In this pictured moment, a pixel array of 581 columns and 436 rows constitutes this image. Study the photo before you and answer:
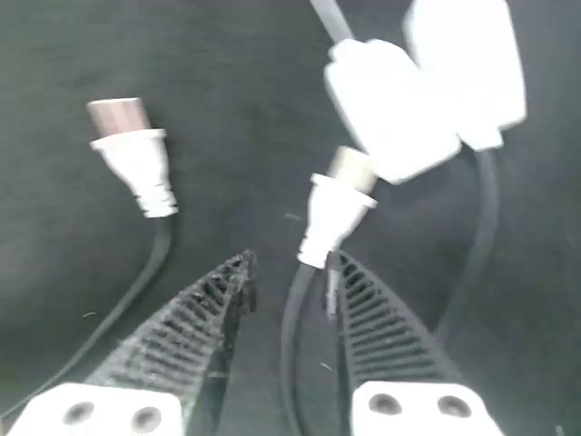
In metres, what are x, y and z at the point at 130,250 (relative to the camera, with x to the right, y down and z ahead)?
(-0.072, 0.018, 0.192)

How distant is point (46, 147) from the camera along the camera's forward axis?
19.5 cm

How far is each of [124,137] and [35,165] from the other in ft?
0.175

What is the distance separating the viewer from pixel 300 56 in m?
0.187

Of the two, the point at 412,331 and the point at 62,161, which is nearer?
the point at 412,331

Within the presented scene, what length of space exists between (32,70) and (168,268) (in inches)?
4.49

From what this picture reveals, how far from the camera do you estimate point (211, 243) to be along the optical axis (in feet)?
0.622

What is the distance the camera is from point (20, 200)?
0.196m

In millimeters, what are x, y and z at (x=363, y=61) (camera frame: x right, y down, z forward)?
(33, -63, 172)

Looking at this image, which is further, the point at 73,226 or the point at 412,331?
the point at 73,226

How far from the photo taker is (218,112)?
190 millimetres

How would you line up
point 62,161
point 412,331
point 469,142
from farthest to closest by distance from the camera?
point 62,161 → point 469,142 → point 412,331

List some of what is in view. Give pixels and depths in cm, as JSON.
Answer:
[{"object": "white socket block", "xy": [390, 101], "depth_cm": 16.5}]

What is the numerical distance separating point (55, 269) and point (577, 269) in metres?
0.235

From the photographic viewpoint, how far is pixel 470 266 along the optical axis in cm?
18.2

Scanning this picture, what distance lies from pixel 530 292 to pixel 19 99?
249 millimetres

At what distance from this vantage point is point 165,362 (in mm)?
88

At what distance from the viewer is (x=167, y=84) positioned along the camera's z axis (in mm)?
191
